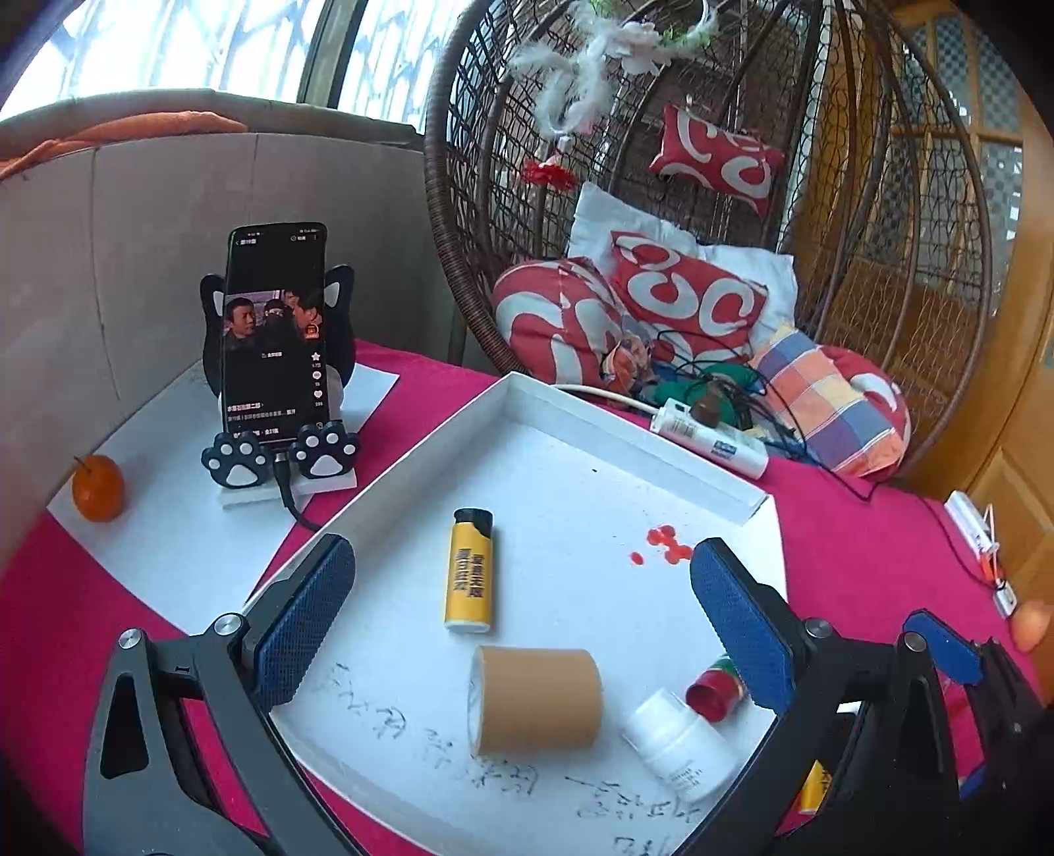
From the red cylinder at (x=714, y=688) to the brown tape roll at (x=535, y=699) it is 11 centimeters.
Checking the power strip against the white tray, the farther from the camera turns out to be the power strip.
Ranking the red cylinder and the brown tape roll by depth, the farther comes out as the red cylinder.
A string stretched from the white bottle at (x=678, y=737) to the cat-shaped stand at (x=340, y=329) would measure 33 centimeters.
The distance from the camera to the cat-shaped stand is 27 centimeters.
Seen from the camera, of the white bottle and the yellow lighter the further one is the yellow lighter.
